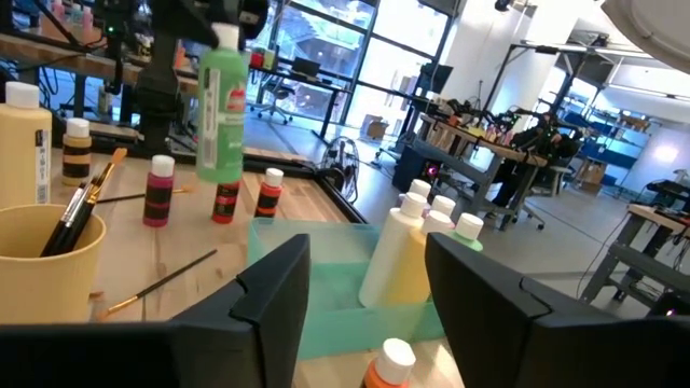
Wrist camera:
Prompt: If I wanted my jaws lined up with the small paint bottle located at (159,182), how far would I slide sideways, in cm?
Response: Left: 25.9 centimeters.

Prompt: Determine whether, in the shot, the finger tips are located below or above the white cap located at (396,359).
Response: Above.

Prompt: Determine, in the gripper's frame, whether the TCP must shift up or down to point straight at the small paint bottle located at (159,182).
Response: Down.

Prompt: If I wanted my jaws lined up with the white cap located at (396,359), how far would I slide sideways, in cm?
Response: Right: 2.9 centimeters.

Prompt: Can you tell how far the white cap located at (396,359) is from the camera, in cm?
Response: 26.0 centimeters.

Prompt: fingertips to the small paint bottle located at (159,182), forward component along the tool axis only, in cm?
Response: 34.7 centimeters.

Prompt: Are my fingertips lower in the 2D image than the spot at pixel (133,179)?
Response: Yes.

